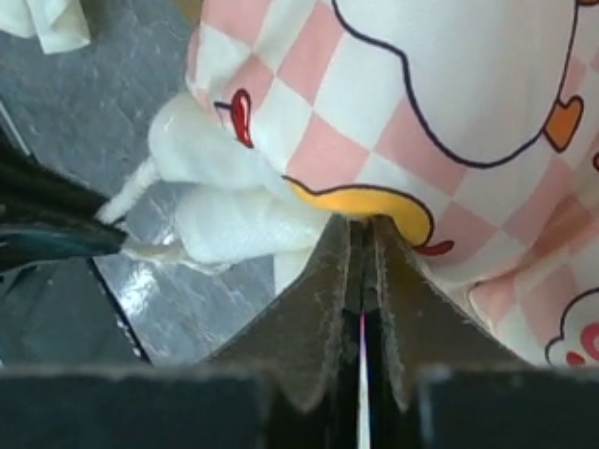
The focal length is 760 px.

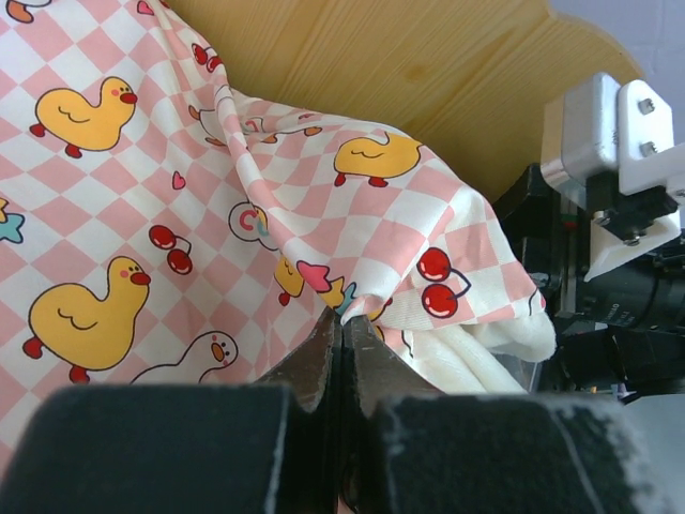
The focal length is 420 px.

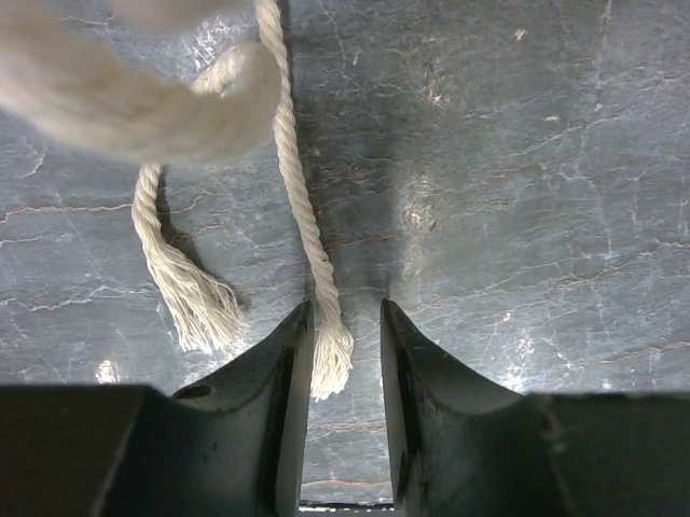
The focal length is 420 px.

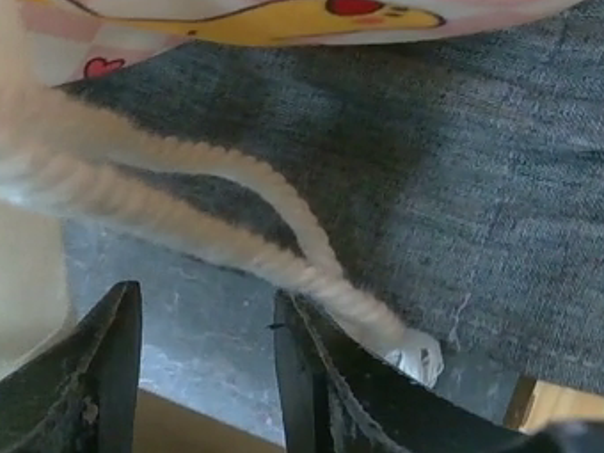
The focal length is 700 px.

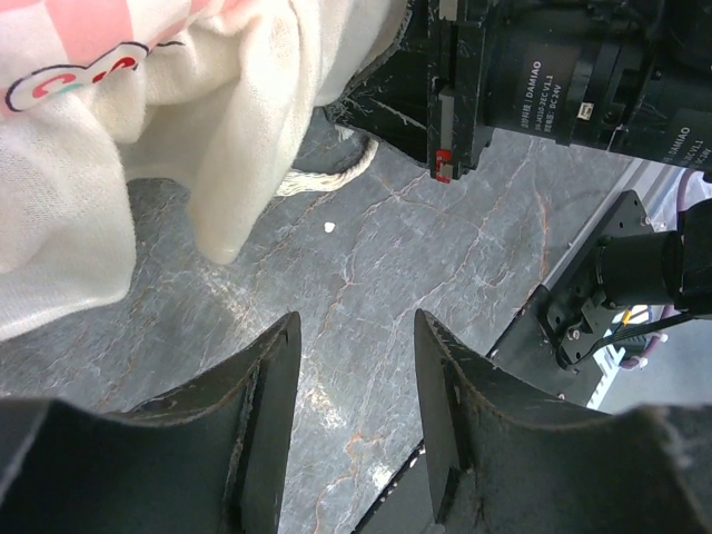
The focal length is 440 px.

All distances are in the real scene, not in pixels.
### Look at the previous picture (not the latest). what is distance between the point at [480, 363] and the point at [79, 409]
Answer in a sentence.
Measured in 3D, the distance from the point at [480, 363] to the point at [79, 409] is 9.9 centimetres.

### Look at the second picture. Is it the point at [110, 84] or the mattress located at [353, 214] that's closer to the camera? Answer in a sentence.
When the point at [110, 84] and the mattress located at [353, 214] are compared by distance to the camera, the closer is the mattress located at [353, 214].

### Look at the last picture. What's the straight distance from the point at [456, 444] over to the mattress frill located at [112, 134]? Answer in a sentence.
In the real scene, the point at [456, 444] and the mattress frill located at [112, 134] are separated by 12.0 centimetres, point to point.

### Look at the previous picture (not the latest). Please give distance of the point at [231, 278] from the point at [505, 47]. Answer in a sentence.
The segment joining the point at [231, 278] and the point at [505, 47] has a length of 11.5 centimetres.

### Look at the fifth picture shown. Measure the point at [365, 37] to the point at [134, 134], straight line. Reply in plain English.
Straight-line distance, the point at [365, 37] to the point at [134, 134]: 11.1 centimetres.

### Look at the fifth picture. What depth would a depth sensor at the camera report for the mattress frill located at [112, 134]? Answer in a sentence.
Looking through the camera, the mattress frill located at [112, 134] is about 12.2 centimetres away.

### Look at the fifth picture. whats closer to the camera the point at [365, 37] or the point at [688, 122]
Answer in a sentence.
Measured from the camera, the closer of the point at [365, 37] and the point at [688, 122] is the point at [688, 122].

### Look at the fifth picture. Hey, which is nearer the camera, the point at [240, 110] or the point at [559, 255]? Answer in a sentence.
Between the point at [240, 110] and the point at [559, 255], the one that comes first in depth is the point at [240, 110].

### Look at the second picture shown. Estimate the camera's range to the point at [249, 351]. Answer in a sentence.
The point at [249, 351] is at a depth of 22.6 centimetres.

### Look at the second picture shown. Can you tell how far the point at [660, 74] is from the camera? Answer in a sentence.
Looking through the camera, the point at [660, 74] is about 52.8 centimetres away.

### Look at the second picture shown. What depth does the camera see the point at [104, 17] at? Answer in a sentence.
From the look of it, the point at [104, 17] is 21.4 centimetres from the camera.

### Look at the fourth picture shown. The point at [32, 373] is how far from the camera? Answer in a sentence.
The z-distance from the camera to the point at [32, 373] is 9.4 centimetres.

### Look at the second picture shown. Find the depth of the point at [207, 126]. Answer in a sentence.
The estimated depth of the point at [207, 126] from the camera is 24.9 centimetres.

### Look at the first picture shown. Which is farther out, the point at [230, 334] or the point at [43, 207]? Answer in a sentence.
Of the pair the point at [230, 334] and the point at [43, 207], the one farther out is the point at [43, 207].

